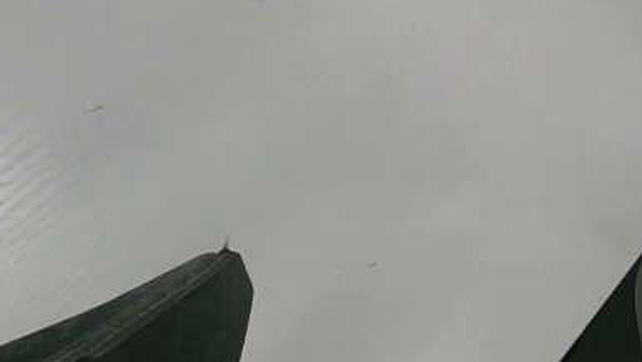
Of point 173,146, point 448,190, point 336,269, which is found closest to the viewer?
point 173,146

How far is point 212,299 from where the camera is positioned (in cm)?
13.4

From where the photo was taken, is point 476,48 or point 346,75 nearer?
point 346,75

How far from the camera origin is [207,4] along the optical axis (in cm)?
40.2

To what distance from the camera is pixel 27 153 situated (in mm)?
360

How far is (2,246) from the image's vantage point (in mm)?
352

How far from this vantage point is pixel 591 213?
49.8cm

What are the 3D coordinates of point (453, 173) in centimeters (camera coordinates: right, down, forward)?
(8.5, -0.5, 45.3)

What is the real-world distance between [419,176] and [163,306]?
1.113 ft

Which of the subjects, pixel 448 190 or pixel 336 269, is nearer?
pixel 336 269

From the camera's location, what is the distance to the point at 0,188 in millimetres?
355

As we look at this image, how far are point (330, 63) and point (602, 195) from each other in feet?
0.747

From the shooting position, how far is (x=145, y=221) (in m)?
0.377

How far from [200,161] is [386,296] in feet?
0.427

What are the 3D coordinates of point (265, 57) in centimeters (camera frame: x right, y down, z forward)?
(-2.9, -6.8, 41.2)

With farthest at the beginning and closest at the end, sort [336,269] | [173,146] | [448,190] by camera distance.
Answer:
1. [448,190]
2. [336,269]
3. [173,146]

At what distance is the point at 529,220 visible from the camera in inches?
18.67

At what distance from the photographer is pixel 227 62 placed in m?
0.403

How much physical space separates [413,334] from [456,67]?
0.173 m

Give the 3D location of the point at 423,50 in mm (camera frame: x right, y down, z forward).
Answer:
(65, -82, 454)

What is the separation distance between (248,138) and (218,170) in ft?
0.079

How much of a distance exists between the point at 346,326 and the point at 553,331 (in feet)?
0.507

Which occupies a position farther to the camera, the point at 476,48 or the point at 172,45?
the point at 476,48
